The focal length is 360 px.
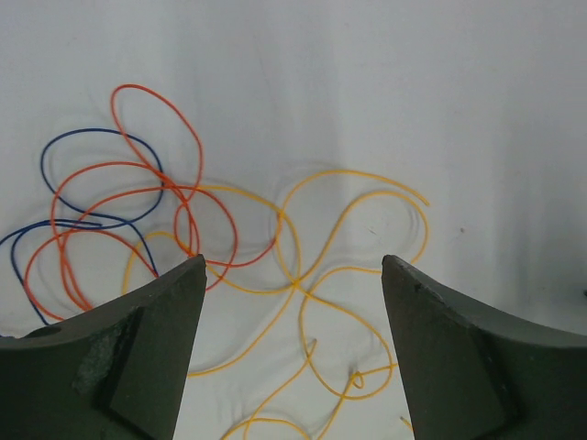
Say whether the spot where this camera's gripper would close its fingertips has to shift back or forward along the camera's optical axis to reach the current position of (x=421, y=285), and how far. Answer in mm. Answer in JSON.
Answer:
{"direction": "back", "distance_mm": 41}

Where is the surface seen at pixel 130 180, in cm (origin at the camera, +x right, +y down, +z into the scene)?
(-11.1, -2.9, 23.9)

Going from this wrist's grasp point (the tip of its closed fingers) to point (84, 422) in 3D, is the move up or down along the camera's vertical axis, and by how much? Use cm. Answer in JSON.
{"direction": "down", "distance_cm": 2.1}

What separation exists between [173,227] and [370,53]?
18.3 cm

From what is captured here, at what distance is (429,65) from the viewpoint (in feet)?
0.842

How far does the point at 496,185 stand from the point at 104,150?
0.922ft

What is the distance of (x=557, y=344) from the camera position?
0.060 metres

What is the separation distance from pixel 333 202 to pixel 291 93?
81 millimetres

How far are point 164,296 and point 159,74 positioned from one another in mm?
187

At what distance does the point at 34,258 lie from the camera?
0.773 ft

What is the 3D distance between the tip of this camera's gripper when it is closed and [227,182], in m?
0.116

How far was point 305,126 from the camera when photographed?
0.820 ft

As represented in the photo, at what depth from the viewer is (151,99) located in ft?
0.779

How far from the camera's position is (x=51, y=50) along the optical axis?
0.750 ft

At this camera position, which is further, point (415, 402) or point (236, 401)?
point (236, 401)

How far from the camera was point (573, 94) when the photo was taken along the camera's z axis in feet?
0.887

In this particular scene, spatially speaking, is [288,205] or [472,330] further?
[288,205]

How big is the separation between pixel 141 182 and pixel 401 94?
0.191 m

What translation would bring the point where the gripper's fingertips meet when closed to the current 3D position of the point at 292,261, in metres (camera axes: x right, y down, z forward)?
(-0.001, 0.010, 0.106)

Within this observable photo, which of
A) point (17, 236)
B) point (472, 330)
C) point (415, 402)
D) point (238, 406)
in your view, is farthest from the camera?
point (238, 406)

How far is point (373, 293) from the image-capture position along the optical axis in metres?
0.263

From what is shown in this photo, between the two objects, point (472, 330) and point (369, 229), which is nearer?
point (472, 330)

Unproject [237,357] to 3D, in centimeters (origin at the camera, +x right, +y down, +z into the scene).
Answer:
(-4.3, 9.7, 25.6)

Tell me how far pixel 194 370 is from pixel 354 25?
0.880 feet

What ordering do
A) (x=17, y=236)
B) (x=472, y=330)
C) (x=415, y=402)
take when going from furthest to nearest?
(x=17, y=236) → (x=415, y=402) → (x=472, y=330)

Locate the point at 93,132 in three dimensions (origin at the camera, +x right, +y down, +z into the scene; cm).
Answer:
(-13.4, -6.0, 23.5)

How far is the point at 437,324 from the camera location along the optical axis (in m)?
0.093
